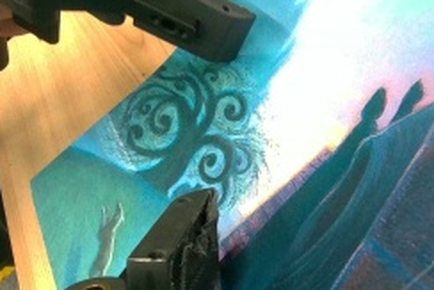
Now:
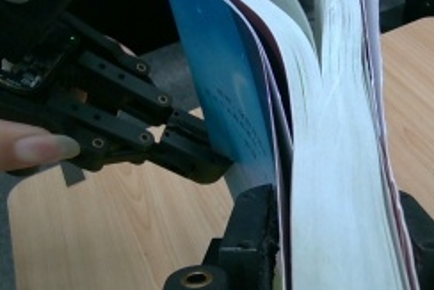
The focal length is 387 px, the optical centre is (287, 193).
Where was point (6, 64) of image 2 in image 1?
out of view
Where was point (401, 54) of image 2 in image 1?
out of view
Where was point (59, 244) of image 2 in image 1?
[37, 104]
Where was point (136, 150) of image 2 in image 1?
moved
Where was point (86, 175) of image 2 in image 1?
[58, 20]
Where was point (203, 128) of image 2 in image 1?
moved
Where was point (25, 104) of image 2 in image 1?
out of view
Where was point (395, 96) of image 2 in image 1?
out of view
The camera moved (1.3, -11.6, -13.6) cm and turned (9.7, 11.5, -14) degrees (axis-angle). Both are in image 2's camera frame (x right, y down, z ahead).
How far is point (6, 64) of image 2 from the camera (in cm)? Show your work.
Same point in image 1: out of view, so can't triangulate
Depth by eye ~ 16.7 cm
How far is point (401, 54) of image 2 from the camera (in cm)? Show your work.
Same point in image 1: out of view, so can't triangulate
Depth by eye ~ 50.5 cm
